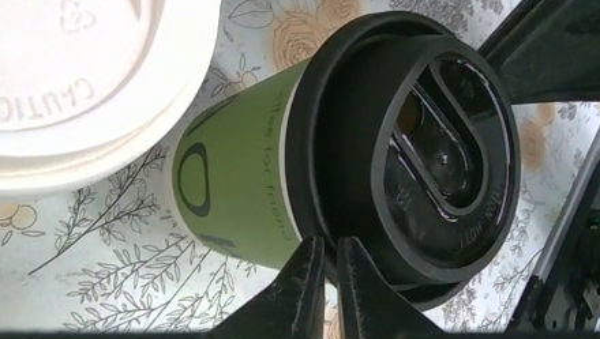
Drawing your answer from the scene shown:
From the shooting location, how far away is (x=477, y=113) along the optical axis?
0.592ft

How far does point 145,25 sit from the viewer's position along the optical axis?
113 mm

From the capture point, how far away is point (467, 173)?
17.8 centimetres

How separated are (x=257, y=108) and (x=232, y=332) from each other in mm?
103

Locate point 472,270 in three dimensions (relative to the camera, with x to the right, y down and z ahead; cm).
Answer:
(5.1, 3.0, 17.0)

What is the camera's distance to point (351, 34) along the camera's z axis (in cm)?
16.2

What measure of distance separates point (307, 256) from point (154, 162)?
0.13 meters

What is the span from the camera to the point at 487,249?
174 mm

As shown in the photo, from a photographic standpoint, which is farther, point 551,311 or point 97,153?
point 551,311

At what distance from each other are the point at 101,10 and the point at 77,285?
0.457 ft

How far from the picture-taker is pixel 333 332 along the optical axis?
0.966ft

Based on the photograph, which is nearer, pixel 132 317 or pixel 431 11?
pixel 132 317

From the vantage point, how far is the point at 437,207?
167mm

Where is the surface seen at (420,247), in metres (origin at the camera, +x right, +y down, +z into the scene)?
(0.033, 0.021, 0.160)

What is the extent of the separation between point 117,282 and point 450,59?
14.9 centimetres

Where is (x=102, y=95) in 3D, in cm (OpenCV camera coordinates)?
(-3.5, -1.3, 10.7)

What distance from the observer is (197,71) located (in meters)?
0.13

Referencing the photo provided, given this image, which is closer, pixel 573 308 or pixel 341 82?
pixel 341 82

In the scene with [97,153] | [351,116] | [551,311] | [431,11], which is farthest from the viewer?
[551,311]

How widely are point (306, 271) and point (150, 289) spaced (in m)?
0.14

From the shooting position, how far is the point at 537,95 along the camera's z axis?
187 millimetres

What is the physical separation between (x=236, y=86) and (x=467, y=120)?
0.408 ft

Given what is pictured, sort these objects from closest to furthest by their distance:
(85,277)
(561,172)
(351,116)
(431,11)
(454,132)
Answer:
1. (351,116)
2. (454,132)
3. (85,277)
4. (431,11)
5. (561,172)
